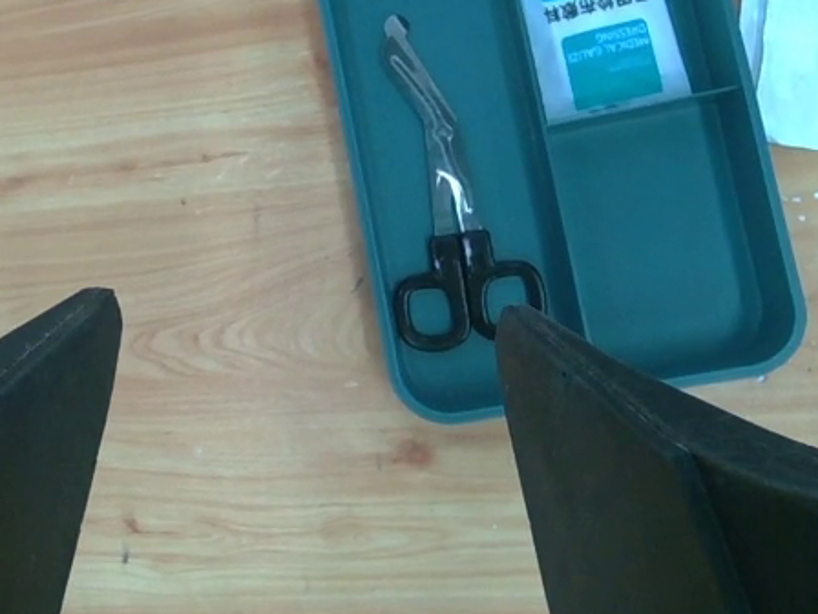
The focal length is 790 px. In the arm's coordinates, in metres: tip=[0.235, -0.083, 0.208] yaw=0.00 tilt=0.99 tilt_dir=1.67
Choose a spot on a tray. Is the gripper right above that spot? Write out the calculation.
Tray: pixel (630, 192)
Spot straight below the gripper: (375, 313)
Offset right in the picture ≈ 0.104 m
Offset up in the picture ≈ 0.051 m
Picture right, in the arm's axes = (cos(yaw), sin(yaw)) = (cos(0.00), sin(0.00)) = (1.000, 0.000)
Picture up, in the arm's axes = (-sin(yaw), cos(yaw)) = (0.000, 1.000)
Move = offset right * picture right + offset up * picture up = 0.104 * (1.000, 0.000) + 0.051 * (0.000, 1.000) = (0.104, 0.051) m
New position = tip + move = (0.235, -0.083) + (0.104, 0.051) = (0.339, -0.032) m
Distance to move = sqrt(0.104^2 + 0.051^2) = 0.116 m
Lined up (within 0.02 m)? 0.116 >= 0.02, so no
